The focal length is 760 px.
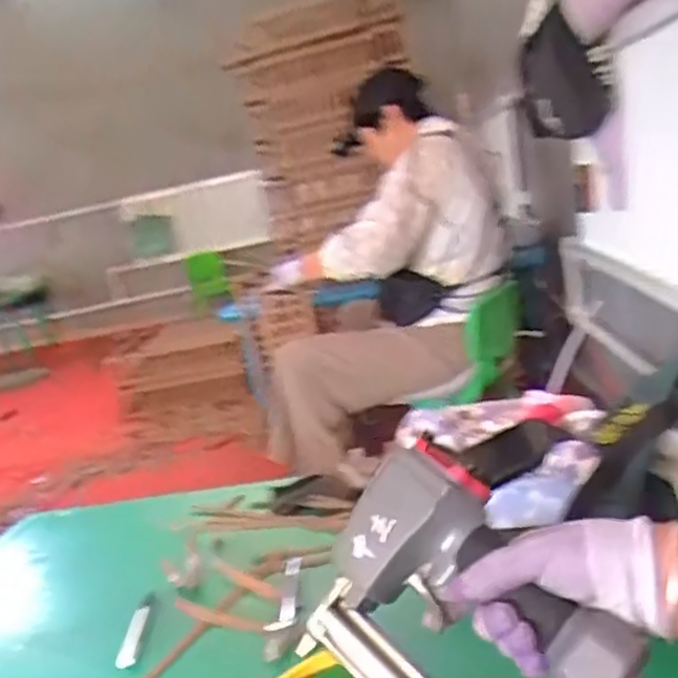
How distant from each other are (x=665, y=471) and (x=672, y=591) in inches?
11.24

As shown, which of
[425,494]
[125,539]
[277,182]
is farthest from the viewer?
[277,182]

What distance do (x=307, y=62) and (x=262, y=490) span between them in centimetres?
174.3

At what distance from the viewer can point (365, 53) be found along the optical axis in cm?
237.5

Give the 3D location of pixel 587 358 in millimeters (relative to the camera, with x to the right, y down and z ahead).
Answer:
(586, 51, 1796)

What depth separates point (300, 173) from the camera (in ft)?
9.086

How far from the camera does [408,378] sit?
182.6 cm

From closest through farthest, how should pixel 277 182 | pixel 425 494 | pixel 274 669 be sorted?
pixel 425 494, pixel 274 669, pixel 277 182

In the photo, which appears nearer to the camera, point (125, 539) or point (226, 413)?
point (125, 539)

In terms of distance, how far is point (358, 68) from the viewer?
8.162ft

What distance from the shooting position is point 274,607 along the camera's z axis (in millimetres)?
759

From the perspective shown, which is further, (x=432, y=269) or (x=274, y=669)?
(x=432, y=269)

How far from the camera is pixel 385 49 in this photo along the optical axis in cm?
238.2

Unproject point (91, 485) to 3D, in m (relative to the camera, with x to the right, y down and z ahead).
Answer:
(-0.878, 0.528, 2.706)

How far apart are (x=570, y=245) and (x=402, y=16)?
2.720 ft

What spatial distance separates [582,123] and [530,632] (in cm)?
118.7

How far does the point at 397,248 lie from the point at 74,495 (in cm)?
166.8

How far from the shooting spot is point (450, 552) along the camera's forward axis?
459 millimetres

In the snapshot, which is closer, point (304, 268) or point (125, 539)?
point (125, 539)

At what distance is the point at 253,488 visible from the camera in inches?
42.01

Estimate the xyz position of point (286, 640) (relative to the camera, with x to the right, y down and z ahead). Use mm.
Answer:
(-49, 282, 679)

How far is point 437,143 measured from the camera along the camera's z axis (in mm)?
1647

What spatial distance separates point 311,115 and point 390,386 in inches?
47.92
